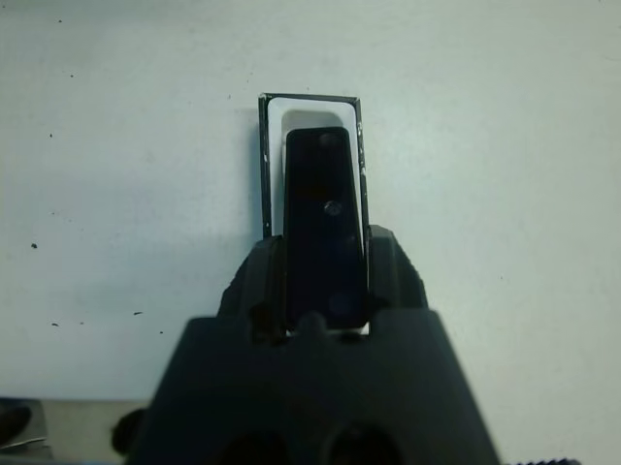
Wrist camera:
[request] Tell me the distance from the viewpoint to point (312, 213).
[reply] The picture puts point (312, 213) at a depth of 0.108 m.
[request] How far away does point (189, 132) sit from the point where this was shot?
[reply] The picture puts point (189, 132) at a depth of 0.149 m.
[request] How far away does point (242, 172) sit from the point where this was shot?
[reply] Along the camera's viewing axis, point (242, 172) is 0.151 m out.
[request] How much is the distance from point (189, 132) to point (382, 88)?
[reply] The direct distance between point (189, 132) and point (382, 88) works out to 0.111 m.
[request] How far does point (382, 88) lie from the point of view of this shot?
[reply] From the viewpoint of this photo, point (382, 88) is 0.168 m away.
[request] Can you tell how far point (358, 103) is from the camera?
[reply] In this image, the depth of point (358, 103) is roughly 0.139 m.
